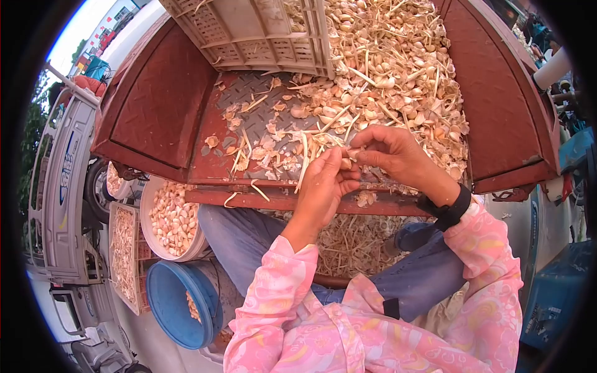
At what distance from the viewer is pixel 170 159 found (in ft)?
0.998

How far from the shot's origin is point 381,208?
33.0 centimetres

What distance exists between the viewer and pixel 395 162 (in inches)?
8.53

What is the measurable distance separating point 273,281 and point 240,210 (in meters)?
0.224

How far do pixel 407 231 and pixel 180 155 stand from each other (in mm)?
628

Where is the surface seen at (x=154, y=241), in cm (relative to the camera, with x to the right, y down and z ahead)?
(-51.8, 17.1, 47.4)

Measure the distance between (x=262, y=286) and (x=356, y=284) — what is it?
23.1 cm

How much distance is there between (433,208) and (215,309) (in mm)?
563

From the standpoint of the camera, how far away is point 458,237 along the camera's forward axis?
0.200 m

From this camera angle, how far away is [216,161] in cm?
36.0

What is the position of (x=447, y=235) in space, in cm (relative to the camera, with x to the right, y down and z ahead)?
(20.9, 6.6, 22.2)

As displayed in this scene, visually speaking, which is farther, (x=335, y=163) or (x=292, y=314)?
(x=292, y=314)

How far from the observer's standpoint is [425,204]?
252 mm

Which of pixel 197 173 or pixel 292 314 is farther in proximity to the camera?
pixel 197 173

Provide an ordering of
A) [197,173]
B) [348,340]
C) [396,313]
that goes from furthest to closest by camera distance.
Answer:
[197,173] > [396,313] > [348,340]

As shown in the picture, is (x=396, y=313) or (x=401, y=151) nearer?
(x=401, y=151)

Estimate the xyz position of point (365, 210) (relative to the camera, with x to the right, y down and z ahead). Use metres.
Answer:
(0.104, 0.034, 0.331)

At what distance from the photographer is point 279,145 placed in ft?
1.159

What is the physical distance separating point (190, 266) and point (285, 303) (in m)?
0.390

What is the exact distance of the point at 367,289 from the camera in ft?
1.145

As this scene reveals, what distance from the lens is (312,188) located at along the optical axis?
0.796 ft

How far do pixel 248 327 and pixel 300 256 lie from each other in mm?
133

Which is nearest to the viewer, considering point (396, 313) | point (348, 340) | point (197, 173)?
point (348, 340)
